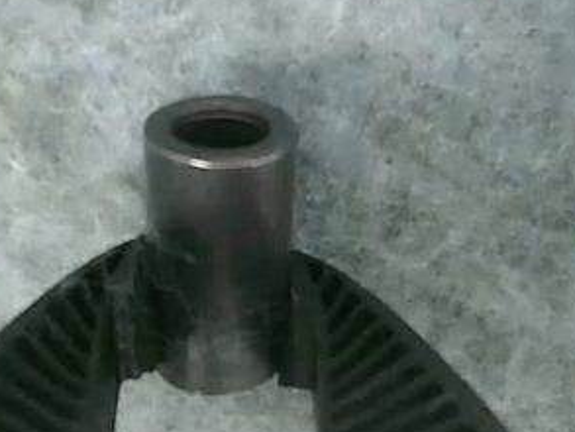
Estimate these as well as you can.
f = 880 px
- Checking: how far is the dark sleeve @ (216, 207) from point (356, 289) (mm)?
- Approximately 23 mm
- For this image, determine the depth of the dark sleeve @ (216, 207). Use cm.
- Approximately 10.5 cm
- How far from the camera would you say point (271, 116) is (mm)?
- Approximately 112 mm
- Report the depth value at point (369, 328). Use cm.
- Approximately 10.8 cm
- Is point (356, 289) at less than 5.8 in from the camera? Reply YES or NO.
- YES
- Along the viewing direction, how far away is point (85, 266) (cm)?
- Approximately 11.7 cm
